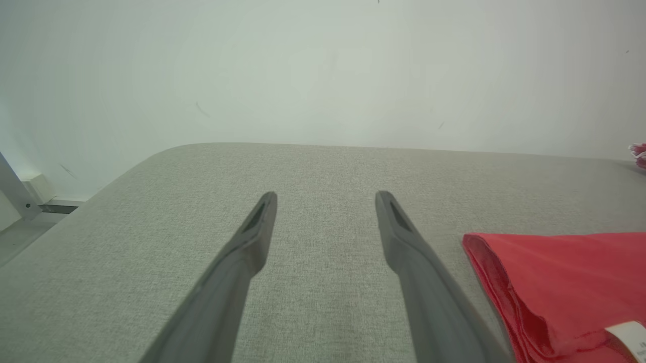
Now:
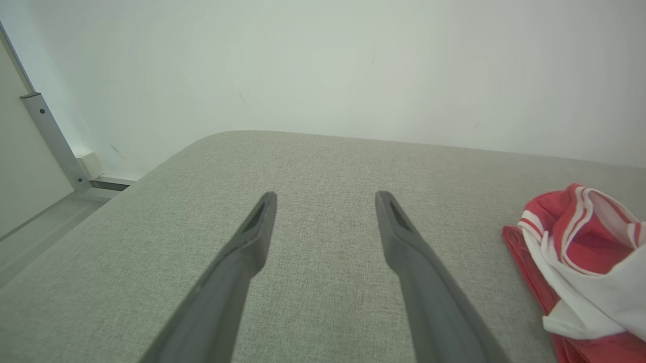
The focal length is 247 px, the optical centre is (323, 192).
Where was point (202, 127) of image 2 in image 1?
[159, 141]
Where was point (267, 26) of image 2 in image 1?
[221, 34]
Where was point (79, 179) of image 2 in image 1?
[27, 205]
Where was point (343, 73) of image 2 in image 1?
[304, 80]
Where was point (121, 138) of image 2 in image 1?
[72, 157]
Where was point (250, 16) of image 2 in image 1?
[201, 24]
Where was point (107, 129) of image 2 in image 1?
[55, 148]
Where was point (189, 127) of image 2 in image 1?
[145, 142]
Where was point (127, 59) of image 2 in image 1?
[72, 73]
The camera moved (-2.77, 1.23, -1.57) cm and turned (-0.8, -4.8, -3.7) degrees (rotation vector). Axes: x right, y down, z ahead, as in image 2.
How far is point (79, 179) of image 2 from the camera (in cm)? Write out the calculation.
Match in image 1: (27, 205)
Lens distortion: too large to triangulate
Depth by eye ≈ 70.0 cm
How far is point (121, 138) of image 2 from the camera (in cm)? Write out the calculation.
Match in image 1: (72, 157)
Lens distortion: too large to triangulate
Depth by eye ≈ 74.1 cm
